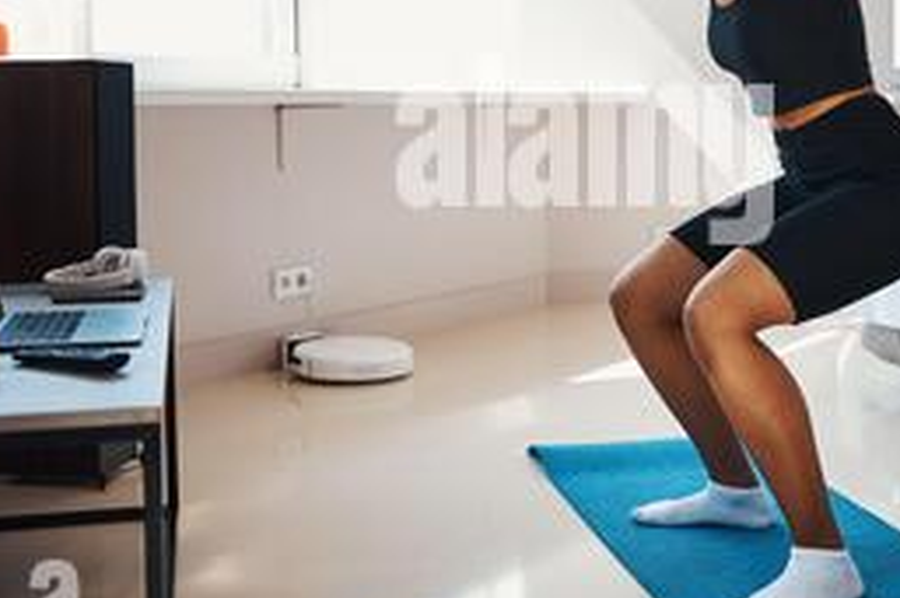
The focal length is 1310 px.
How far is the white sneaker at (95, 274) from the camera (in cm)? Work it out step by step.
Edges: (43, 277), (147, 274)
Actual size across the view: about 19.3 cm
Size in the image = sqrt((147 - 43)^2 + (277 - 274)^2) = 104 px
Depth = focal length * actual size / size in the image = 1310 * 19.3 / 104 = 243.1 cm
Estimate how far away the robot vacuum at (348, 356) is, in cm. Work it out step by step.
Edges: (284, 359), (414, 359)
Actual size across the view: about 38.4 cm
Size in the image = 414 - 284 = 130 px
Depth = focal length * actual size / size in the image = 1310 * 38.4 / 130 = 387.0 cm
